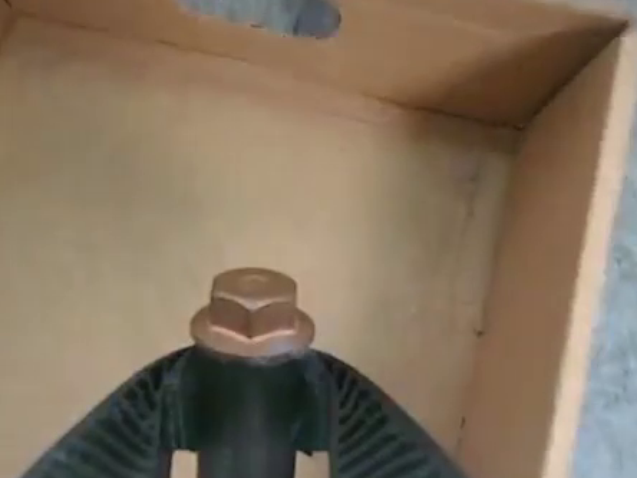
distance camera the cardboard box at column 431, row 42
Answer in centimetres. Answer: The estimated depth of the cardboard box at column 431, row 42 from the camera is 17.0 cm.
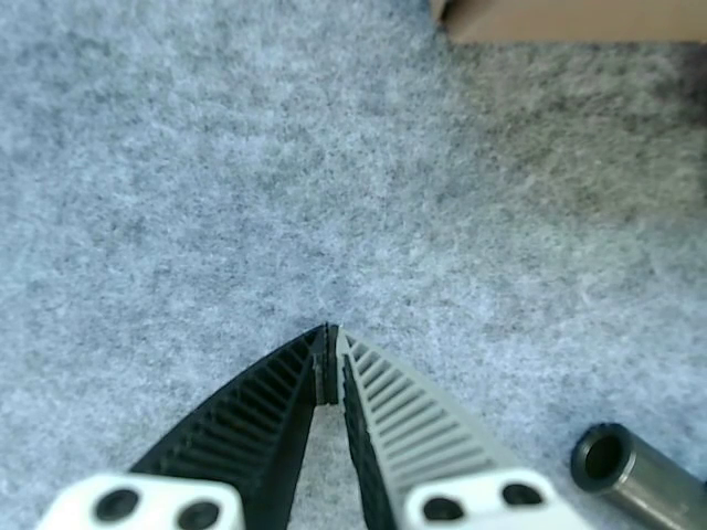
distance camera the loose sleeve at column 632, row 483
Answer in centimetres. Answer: The estimated depth of the loose sleeve at column 632, row 483 from the camera is 10.2 cm.
